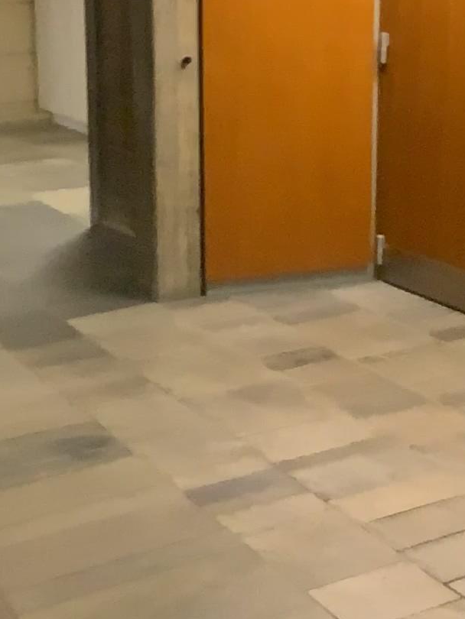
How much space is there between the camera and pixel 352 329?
4.69m

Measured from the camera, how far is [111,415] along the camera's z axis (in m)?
3.90

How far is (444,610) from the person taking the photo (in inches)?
111

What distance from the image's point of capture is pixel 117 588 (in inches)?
115

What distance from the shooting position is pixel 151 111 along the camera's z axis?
489 centimetres

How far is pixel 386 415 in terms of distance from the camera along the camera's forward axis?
154 inches

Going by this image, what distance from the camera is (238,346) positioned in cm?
450
